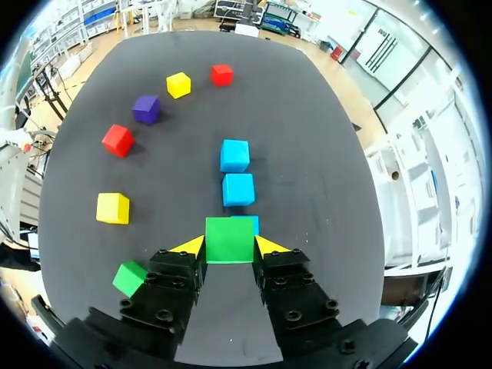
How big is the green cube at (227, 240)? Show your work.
Real size ≈ 2.9 cm
Edges: (205, 240), (254, 240)
Apparent size = 254 − 205 = 49 px
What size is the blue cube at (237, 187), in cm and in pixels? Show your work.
Real size ≈ 3.4 cm
Edges: (237, 174), (239, 205)
Apparent size = √((239 − 237)² + (205 − 174)²) = 31 px
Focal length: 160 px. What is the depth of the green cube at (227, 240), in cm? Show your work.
Distance from the camera = focal length × real size / apparent size = 160 × 2.9 / 49 = 9.5 cm
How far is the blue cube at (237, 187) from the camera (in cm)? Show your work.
Distance from the camera = focal length × real size / apparent size = 160 × 3.4 / 31 = 17.5 cm
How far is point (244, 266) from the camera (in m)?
0.170
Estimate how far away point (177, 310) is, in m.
0.044
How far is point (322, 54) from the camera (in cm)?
253.5
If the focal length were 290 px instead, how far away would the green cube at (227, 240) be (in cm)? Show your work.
Distance from the camera = focal length × real size / apparent size = 290 × 2.9 / 49 = 17.2 cm
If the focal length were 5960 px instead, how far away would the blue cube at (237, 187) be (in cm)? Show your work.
Distance from the camera = focal length × real size / apparent size = 5960 × 3.4 / 31 = 653.7 cm
